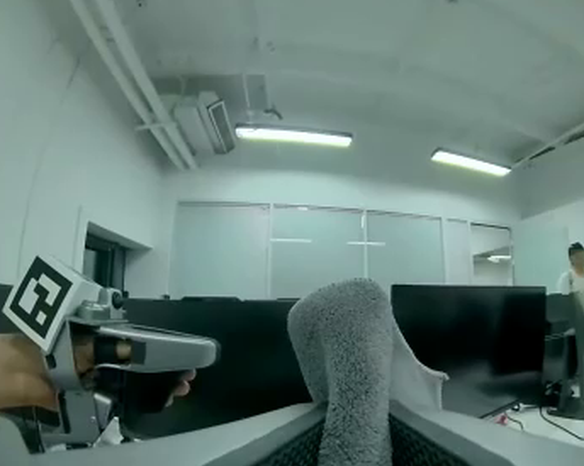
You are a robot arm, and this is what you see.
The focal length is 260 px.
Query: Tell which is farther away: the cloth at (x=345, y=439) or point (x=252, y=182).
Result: Point (x=252, y=182).
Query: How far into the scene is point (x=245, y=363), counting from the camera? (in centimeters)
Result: 45.7 cm.
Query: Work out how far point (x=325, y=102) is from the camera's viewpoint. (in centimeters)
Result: 324.2 cm.
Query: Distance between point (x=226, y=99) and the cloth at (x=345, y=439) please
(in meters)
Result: 3.687 m.
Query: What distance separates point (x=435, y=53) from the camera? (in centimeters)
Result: 219.6 cm.
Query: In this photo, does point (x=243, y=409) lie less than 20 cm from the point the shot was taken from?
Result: No.
